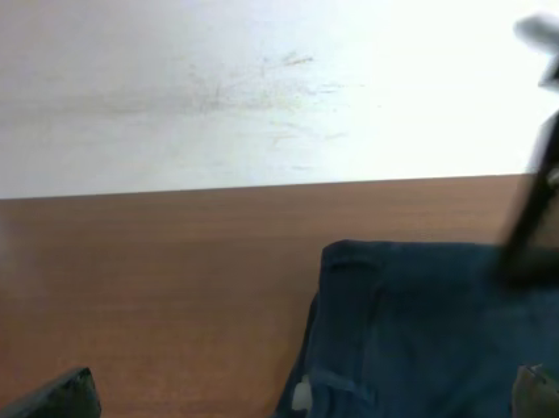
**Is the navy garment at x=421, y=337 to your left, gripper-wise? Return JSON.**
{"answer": false}

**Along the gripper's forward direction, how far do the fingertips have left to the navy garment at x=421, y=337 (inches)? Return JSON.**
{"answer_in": 8.0}

